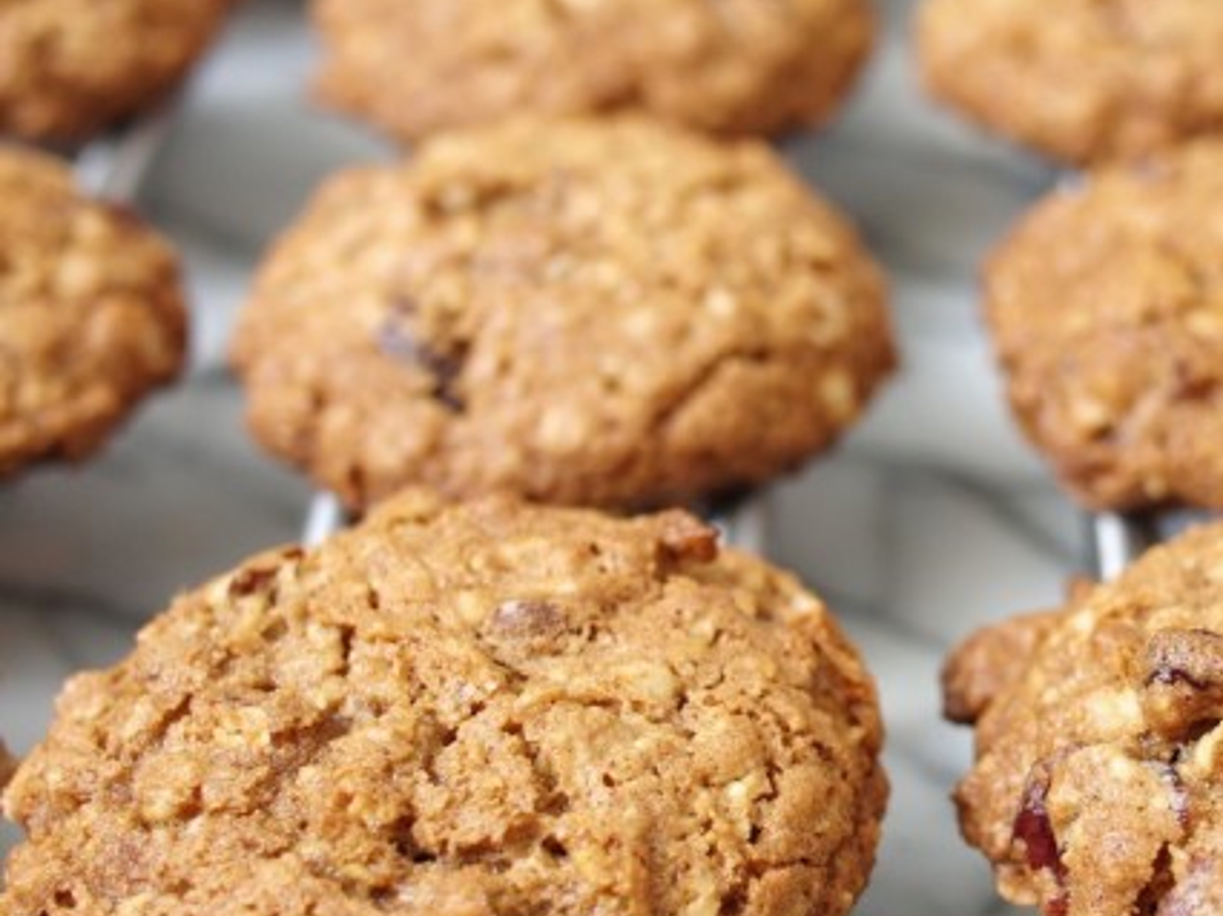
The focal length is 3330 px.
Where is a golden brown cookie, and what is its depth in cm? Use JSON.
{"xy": [561, 320], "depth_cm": 31.4}
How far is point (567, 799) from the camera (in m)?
0.266
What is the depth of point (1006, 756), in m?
0.280
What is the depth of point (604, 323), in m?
0.315
